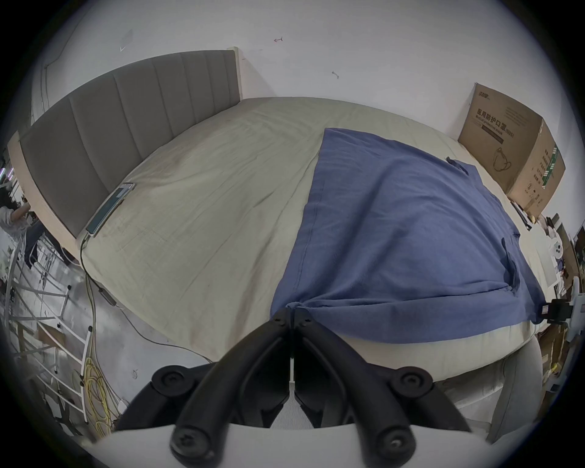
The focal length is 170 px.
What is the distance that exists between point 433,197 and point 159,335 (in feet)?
1.565

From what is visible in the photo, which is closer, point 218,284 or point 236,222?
point 218,284

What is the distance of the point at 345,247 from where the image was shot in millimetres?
193

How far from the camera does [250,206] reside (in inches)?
9.30

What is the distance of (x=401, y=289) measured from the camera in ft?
0.511

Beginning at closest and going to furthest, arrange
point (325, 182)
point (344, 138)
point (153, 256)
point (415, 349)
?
point (415, 349) → point (153, 256) → point (325, 182) → point (344, 138)

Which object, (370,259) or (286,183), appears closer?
(370,259)

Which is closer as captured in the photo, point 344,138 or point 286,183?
point 286,183

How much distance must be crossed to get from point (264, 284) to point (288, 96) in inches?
44.20

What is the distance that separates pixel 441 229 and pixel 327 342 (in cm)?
27.1

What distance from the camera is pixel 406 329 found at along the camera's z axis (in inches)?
5.11

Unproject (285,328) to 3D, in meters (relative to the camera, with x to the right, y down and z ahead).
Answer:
(-0.004, 0.049, 0.082)

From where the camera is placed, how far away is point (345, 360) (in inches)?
2.15

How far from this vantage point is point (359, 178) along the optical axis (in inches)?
10.78

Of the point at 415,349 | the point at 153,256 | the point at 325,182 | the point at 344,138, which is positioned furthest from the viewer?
the point at 344,138

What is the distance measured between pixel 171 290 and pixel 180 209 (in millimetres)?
134

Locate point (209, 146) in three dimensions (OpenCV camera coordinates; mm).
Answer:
(-214, -227, 376)

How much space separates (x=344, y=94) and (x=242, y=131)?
77.2 centimetres

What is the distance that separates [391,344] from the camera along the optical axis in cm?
12.8

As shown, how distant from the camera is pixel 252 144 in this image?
365 mm

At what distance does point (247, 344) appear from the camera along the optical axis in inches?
2.62

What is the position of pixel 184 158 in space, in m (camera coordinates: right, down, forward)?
(-0.268, -0.189, 0.347)

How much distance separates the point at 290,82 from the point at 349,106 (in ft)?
1.347
